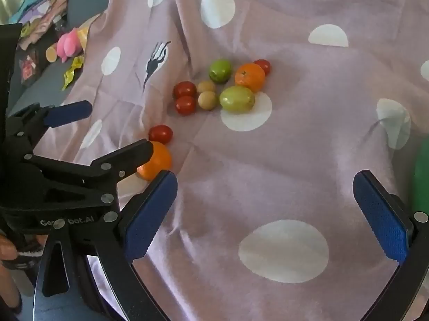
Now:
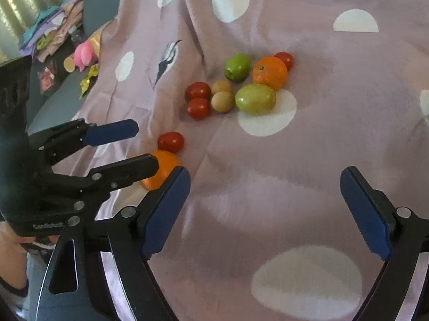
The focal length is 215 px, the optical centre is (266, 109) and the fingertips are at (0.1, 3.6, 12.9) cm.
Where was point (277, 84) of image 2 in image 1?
[256, 87]
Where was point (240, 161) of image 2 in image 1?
[222, 152]
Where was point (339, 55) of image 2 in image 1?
[312, 65]
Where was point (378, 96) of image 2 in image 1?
[342, 102]
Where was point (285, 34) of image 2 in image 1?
[264, 44]
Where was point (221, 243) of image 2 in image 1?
[208, 219]
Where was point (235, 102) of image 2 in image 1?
[220, 102]
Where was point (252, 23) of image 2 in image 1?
[235, 31]
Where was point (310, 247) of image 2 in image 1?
[285, 222]
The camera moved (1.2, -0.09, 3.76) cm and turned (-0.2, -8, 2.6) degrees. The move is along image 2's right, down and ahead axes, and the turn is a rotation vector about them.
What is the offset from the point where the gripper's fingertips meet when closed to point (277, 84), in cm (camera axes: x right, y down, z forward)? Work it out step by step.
Same point in image 1: (256, 87)
Lens distortion: small
Corrected for the turn = (256, 87) rotated by (0.2, 8, -2.6) degrees = (285, 86)
Parallax in x = 285 - 277 = 8 px, too small to triangulate
Estimated depth: about 24.3 cm
Right of the camera = (x - centre x) * depth / focal length = (277 - 266) * 24.3 / 215 = 1.2 cm
Down from the camera = (y - centre y) * depth / focal length = (84 - 109) * 24.3 / 215 = -2.8 cm
From the fingertips = (right, down, depth) - fingertips = (1.2, -2.8, 24.3) - (0.1, 3.6, 12.9) = (1.1, -6.4, 11.4) cm
Between the fingers? no
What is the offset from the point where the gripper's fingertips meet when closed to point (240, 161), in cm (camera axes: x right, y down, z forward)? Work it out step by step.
Same point in image 1: (222, 152)
Lens distortion: small
Corrected for the turn = (222, 152) rotated by (0.2, 8, -2.6) degrees = (255, 152)
Parallax in x = 255 - 240 = 15 px
Pixels from centre = 255 - 266 = -11 px
Depth = (focal length * move right - pixels from centre * move ahead) / parallax = (215 * 1.2 - (-11) * 3.76) / 15 = (258 - (-41.36)) / 15 = 299.36 / 15 = 20.0 cm
Right of the camera: about -2.5 cm
Down from the camera: about 5.0 cm
From the fingertips = (right, down, depth) - fingertips = (-2.5, 5.0, 20.0) - (0.1, 3.6, 12.9) = (-2.6, 1.4, 7.1) cm
Between the fingers? no
